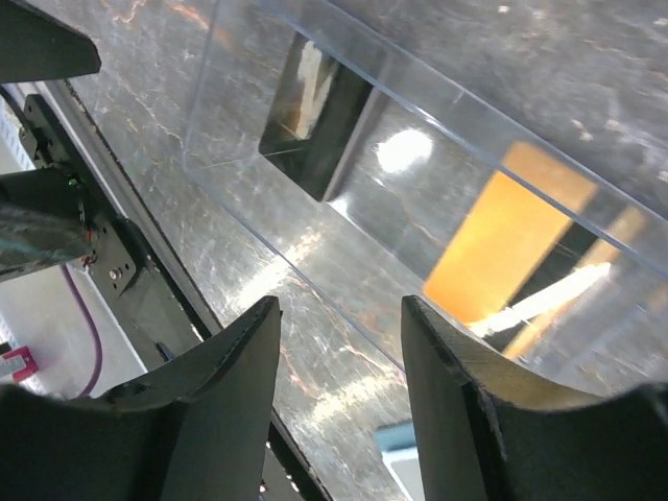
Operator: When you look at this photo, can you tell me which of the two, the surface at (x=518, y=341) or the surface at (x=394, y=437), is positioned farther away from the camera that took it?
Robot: The surface at (x=394, y=437).
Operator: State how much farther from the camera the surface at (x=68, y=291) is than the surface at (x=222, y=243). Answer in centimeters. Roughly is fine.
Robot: Roughly 19 cm.
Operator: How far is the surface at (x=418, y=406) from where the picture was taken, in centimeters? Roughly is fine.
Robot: Roughly 11 cm.
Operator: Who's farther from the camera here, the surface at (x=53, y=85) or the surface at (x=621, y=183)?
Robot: The surface at (x=53, y=85).
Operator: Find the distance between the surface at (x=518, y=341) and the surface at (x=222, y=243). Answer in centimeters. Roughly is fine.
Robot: Roughly 22 cm.
